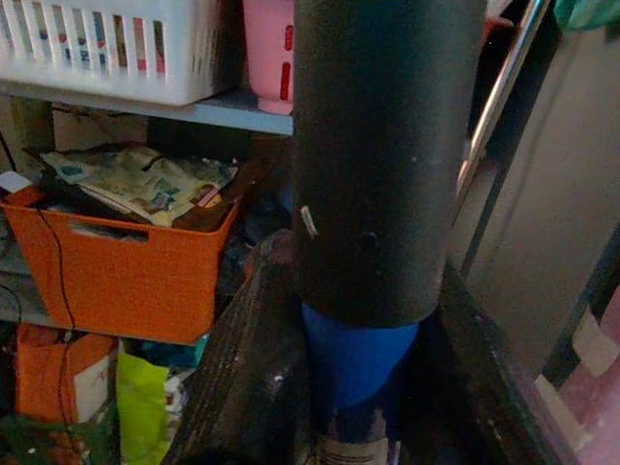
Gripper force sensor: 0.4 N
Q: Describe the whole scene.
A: This is a dim, cluttered storage area with a shelf holding a white basket and a pink container. Below the shelf is an orange bin with bags or packets piled on top, and more bags sit beneath it. A large dark cylinder with a blue part under it fills the middle of the view.
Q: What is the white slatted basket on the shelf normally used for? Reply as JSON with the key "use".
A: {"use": "storing and carrying household items"}
Q: Which of the spot at (604, 336) or the spot at (31, 308) is the shorter distance from the camera?
A: The spot at (604, 336).
Q: Which is nearer to us in this shot, the spot at (592, 320) or the spot at (234, 236)?
A: The spot at (592, 320).
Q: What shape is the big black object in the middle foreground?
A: It is a cylinder.
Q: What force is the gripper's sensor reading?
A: The gripper's force sensor reads 0.4 N.
Q: Could you estimate how far the spot @ (354, 373) is from the camera? Spell it out.
A: Six centimetres.
Q: How far away does the spot at (106, 345) sit from the point where this was shot? Spell it out.
A: Sixty-nine centimetres.
